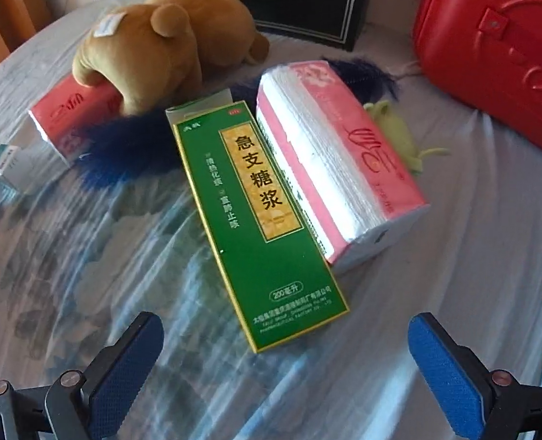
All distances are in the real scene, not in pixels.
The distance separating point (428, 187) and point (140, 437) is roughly 28.1 centimeters.
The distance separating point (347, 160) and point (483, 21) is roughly 22.7 centimeters.
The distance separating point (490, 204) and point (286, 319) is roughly 21.3 centimeters.
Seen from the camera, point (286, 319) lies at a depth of 13.2 centimeters.
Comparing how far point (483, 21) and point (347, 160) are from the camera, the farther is point (483, 21).
